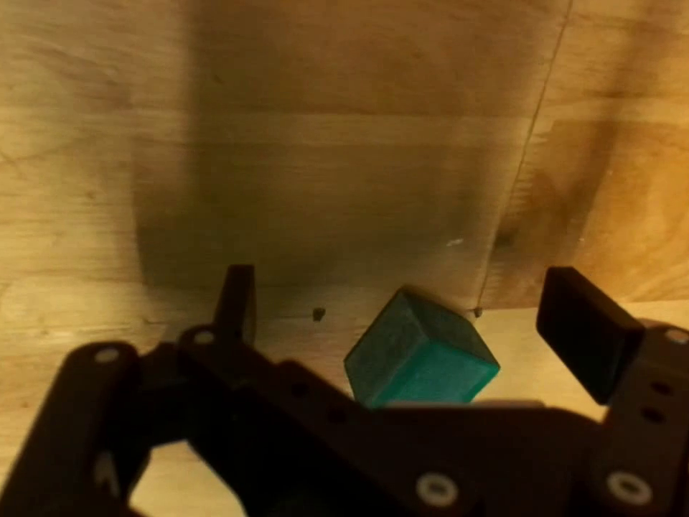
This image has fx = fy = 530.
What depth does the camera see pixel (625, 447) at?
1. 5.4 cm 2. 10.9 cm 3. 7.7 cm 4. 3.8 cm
3
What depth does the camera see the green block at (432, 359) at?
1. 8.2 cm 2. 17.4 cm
2
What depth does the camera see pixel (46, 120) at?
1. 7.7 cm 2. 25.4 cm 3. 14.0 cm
3
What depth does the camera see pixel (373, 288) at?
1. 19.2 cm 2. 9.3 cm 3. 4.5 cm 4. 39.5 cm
1
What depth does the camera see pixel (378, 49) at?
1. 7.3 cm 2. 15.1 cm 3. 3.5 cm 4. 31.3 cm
2
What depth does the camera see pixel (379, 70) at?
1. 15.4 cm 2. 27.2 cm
1
